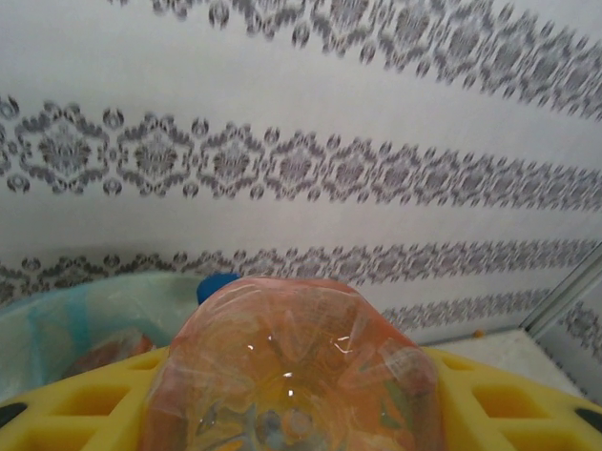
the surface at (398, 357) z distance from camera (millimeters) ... 79
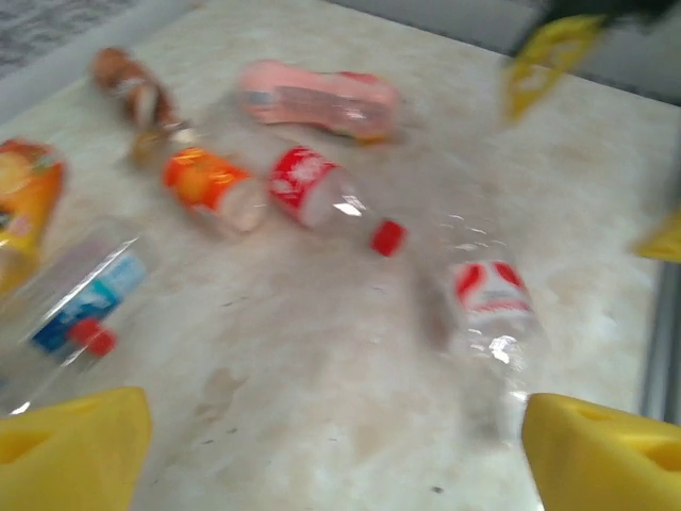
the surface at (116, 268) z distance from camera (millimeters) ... 323
